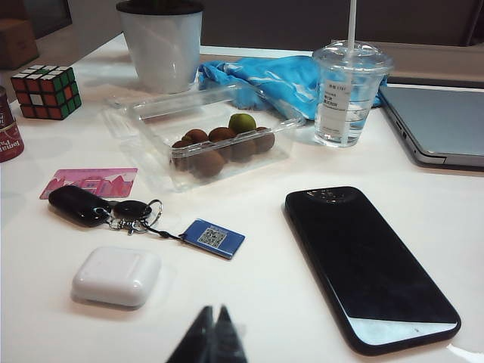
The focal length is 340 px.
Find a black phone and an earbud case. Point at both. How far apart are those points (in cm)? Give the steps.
Black phone: at (370, 268), depth: about 26.7 cm
Earbud case: at (117, 275), depth: about 24.0 cm
Offset across the image: about 18.6 cm
Depth offset = 26.7 - 24.0 = 2.7 cm
Total distance = sqrt(offset across the image^2 + depth offset^2) = sqrt(18.6^2 + 2.7^2) = 18.8 cm
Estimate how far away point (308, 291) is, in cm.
25.8
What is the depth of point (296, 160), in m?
0.414
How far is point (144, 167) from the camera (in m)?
0.388
